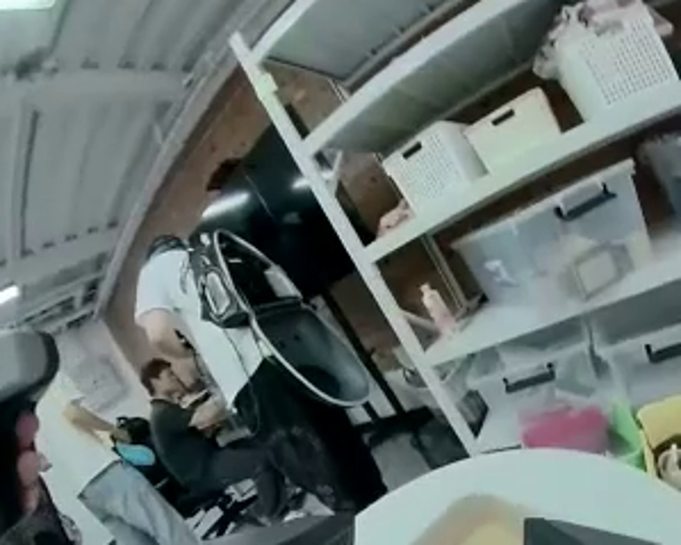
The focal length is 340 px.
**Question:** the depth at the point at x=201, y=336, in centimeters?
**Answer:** 119.8

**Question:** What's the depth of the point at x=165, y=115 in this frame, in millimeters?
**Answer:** 2589

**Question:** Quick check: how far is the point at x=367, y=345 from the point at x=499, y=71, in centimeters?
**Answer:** 163.0

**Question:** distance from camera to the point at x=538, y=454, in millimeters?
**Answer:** 303

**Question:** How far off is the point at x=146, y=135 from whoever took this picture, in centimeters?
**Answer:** 285.0

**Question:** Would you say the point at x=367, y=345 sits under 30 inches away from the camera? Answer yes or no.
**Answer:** no

